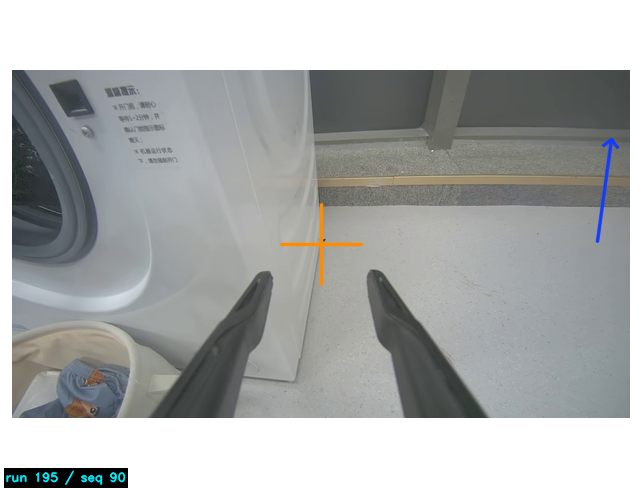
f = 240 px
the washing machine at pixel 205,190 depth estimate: 173 mm.
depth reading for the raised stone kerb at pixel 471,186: 819 mm.
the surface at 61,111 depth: 160 mm.
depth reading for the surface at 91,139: 173 mm.
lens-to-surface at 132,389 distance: 262 mm.
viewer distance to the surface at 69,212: 225 mm.
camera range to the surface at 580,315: 507 mm.
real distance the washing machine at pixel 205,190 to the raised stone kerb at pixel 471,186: 905 mm.
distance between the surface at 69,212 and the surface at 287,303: 272 mm.
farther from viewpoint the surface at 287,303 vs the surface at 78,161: The surface at 287,303.
